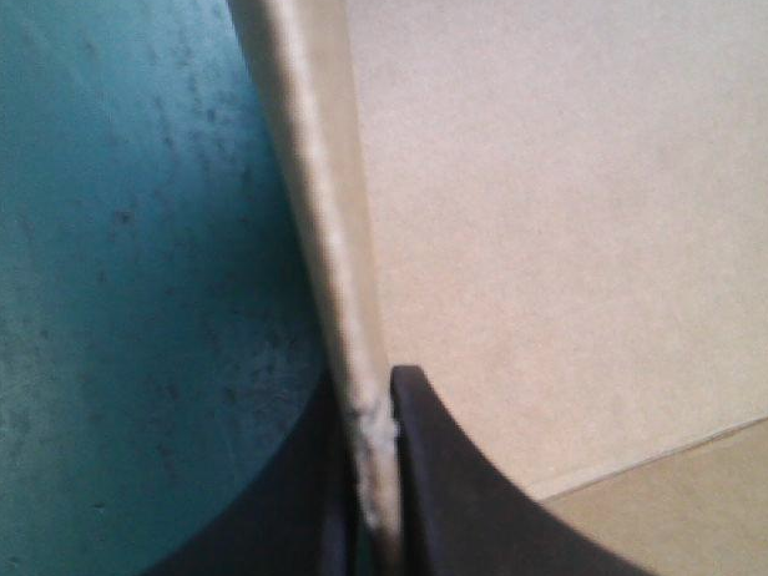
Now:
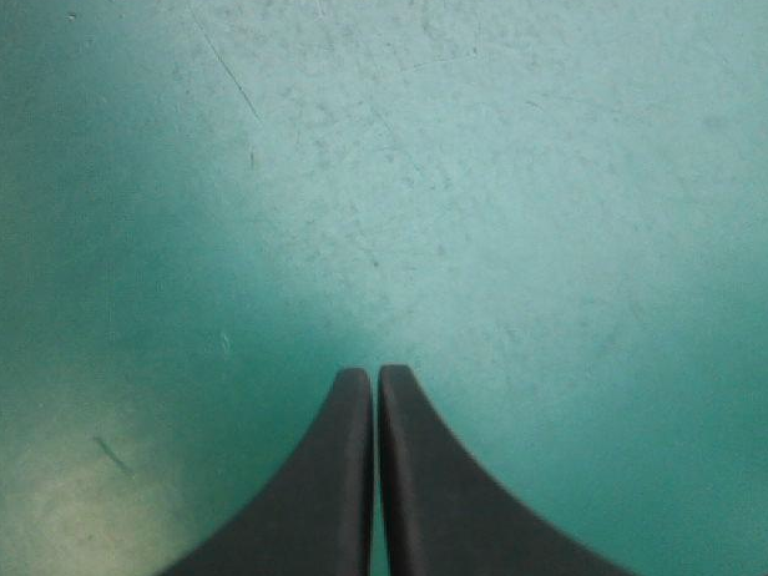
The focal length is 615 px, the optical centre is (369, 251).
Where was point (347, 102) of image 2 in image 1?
out of view
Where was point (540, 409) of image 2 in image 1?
out of view
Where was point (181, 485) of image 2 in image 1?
out of view
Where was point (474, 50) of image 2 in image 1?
out of view
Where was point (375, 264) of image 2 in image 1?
out of view
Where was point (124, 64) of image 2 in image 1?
out of view
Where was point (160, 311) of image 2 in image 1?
out of view
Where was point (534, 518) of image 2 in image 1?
on the gripper
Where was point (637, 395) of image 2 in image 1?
out of view
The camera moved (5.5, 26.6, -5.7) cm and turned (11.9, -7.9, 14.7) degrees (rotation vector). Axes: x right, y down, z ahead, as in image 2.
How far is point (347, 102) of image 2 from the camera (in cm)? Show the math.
Match in image 1: out of view, so can't triangulate
Estimated depth ≈ 24.5 cm
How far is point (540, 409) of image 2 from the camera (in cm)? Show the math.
Match in image 1: out of view, so can't triangulate
Estimated depth ≈ 23.3 cm
